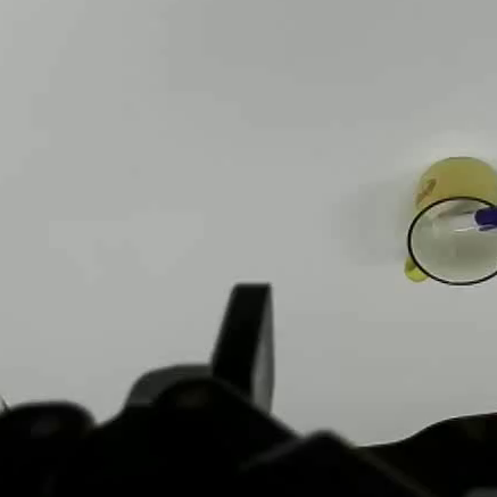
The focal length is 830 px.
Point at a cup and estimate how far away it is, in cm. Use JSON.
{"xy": [458, 235], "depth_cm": 75.7}
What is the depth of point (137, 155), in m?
0.831
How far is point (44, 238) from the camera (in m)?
0.901
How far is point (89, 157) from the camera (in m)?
0.838
